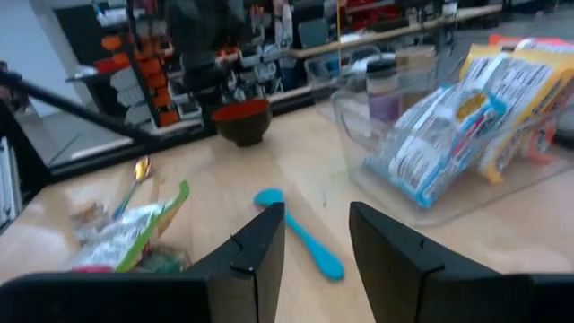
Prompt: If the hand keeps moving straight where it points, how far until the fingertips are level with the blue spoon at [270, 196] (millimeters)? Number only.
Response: 228

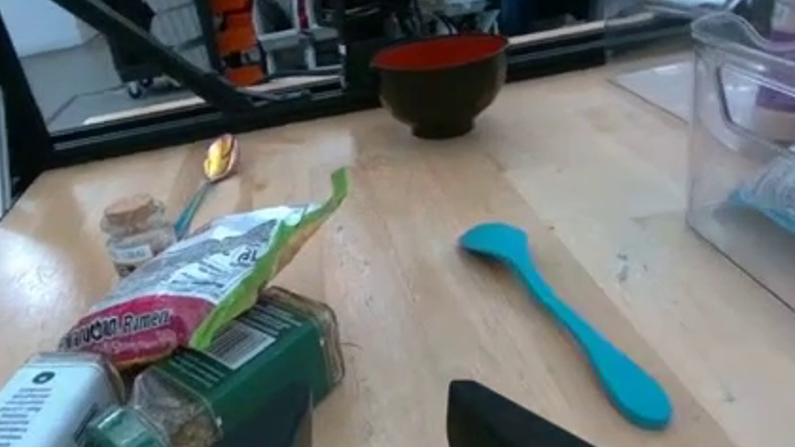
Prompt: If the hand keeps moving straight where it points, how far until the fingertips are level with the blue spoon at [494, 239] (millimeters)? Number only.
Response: 242

